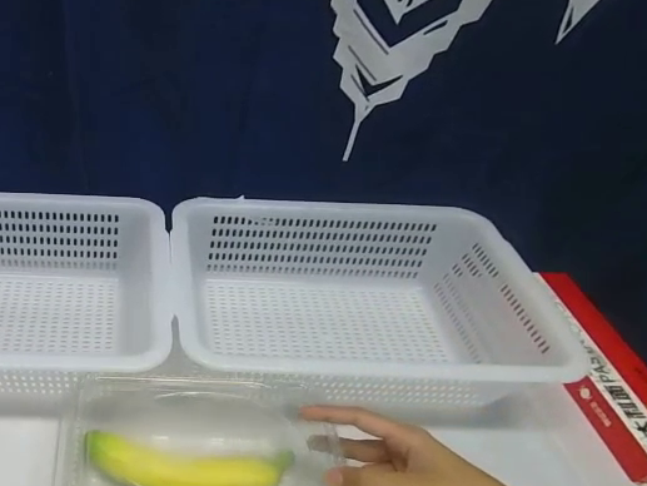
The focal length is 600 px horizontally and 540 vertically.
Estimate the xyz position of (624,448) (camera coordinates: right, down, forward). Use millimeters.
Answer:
(260, 208, 625)

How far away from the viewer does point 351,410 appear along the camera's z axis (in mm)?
460

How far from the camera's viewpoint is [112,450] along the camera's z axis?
463 millimetres

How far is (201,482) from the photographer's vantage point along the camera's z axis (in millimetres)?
466

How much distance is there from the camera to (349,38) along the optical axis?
58.8cm

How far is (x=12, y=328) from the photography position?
1.854ft

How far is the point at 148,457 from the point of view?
46.4 centimetres

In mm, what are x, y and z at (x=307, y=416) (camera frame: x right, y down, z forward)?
(-9, 146, 460)

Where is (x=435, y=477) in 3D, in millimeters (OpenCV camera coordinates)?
(73, 170, 412)

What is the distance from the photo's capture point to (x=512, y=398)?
0.656m

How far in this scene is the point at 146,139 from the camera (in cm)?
60.0

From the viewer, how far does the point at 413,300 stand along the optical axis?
0.758 m
